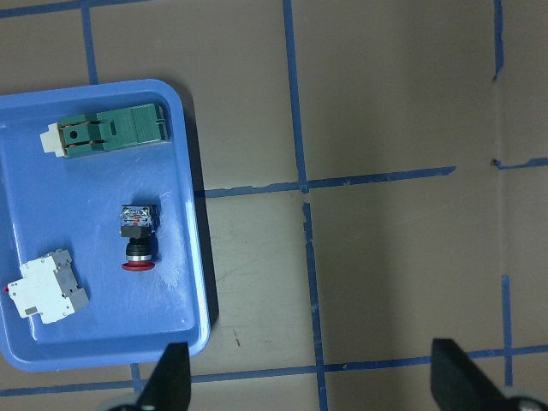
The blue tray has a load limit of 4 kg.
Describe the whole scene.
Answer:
A brown surface is marked with a grid of blue tape, some of it broken by gaps. On the left is a blue tray holding a green part with a white end, a white boxy part, and a dark part with a red round cap. Two dark gripper fingers show at the bottom edge.
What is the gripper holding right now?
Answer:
Nothing, it's empty.
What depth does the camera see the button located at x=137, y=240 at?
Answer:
48.5 centimetres.
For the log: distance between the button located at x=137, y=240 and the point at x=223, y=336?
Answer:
16.8 centimetres.
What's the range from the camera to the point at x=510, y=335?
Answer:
51.6 centimetres.
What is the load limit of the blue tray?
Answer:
4 kg
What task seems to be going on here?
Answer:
The gripper seems to be getting ready to pick or sort the parts in the tray, though it hasn't grabbed one yet.
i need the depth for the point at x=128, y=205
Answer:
48.1 centimetres.
